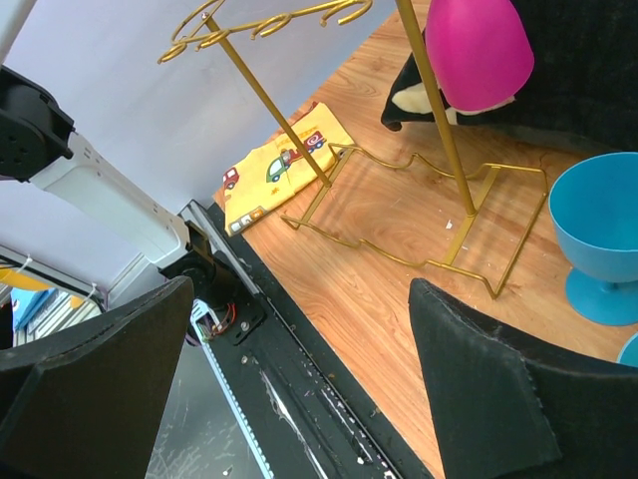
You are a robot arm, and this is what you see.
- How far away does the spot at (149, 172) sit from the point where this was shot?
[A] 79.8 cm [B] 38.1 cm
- A
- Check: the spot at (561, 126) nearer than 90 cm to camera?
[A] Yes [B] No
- A
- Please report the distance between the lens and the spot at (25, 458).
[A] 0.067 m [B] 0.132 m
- A
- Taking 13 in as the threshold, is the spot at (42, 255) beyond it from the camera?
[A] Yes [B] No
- A
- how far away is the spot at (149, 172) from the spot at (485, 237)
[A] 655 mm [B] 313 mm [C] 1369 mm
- A
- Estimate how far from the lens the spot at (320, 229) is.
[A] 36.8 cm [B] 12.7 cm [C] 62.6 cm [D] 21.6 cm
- C
